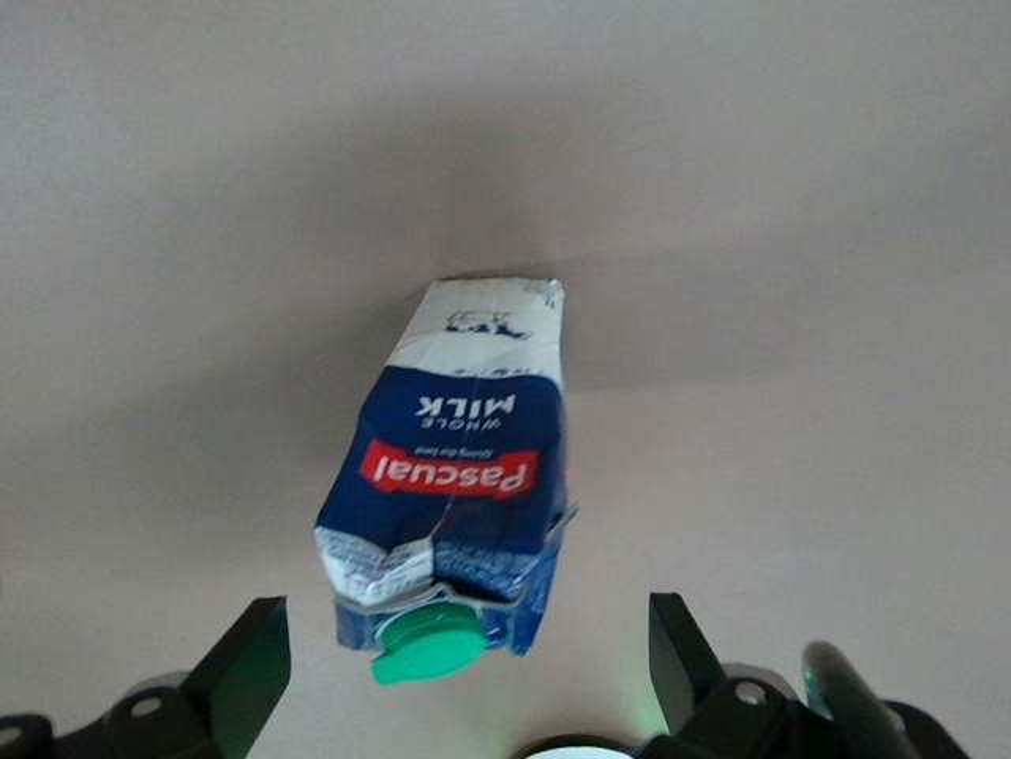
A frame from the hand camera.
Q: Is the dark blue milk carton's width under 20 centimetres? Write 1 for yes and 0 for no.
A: 1
